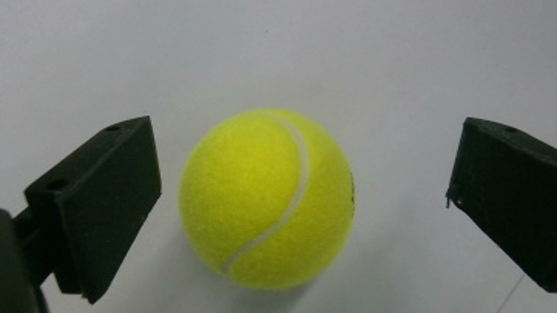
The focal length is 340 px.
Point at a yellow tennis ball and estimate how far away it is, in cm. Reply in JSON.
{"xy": [266, 198], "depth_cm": 9.8}
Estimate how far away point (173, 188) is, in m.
0.155
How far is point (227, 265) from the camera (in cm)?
10.7
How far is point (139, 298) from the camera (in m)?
0.139
